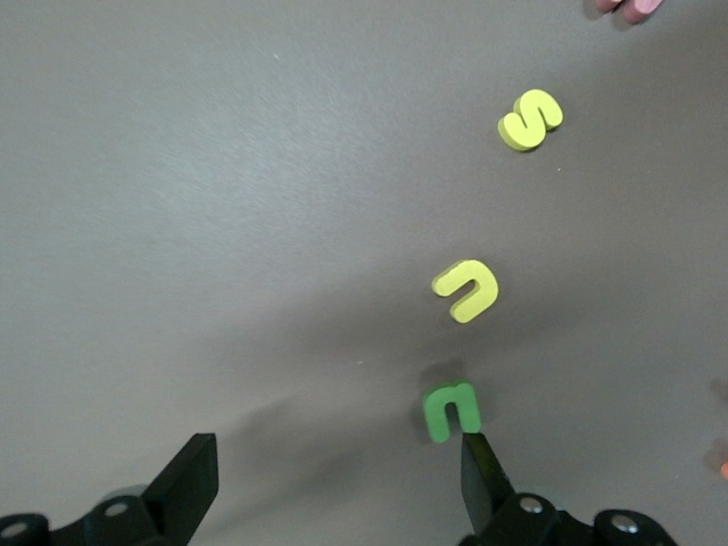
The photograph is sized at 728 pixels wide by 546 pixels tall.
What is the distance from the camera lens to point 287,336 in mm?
194

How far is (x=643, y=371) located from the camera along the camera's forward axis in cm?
20.4

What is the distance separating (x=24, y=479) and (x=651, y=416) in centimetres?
28.6

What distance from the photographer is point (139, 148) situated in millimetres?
185

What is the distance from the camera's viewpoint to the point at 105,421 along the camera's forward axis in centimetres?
19.2

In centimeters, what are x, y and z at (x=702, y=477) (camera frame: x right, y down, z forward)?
(16.0, 9.5, 21.0)

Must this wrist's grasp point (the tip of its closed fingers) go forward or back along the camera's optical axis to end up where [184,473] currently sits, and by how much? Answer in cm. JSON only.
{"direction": "back", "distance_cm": 3.9}

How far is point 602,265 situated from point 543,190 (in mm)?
44

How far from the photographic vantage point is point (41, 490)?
193mm

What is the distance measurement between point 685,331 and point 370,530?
17.3cm

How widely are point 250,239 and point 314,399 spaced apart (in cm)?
7.6

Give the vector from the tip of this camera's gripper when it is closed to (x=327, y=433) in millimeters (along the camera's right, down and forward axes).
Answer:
(-8, 8, 34)

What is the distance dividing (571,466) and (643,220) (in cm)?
11.9

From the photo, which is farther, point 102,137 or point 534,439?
point 534,439

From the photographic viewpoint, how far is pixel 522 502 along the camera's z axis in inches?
4.20

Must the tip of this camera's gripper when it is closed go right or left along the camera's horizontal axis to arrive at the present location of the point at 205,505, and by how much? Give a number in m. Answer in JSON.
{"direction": "left", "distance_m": 0.042}

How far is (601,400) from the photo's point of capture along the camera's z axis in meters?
0.204

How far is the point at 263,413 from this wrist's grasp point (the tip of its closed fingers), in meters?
0.048

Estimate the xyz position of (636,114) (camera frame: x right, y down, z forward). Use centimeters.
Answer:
(12.0, -7.3, 19.5)

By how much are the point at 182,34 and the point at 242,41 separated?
25 millimetres

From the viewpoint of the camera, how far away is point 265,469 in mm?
198

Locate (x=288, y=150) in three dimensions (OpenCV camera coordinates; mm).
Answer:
(-34, -54, 188)

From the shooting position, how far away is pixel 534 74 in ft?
0.626
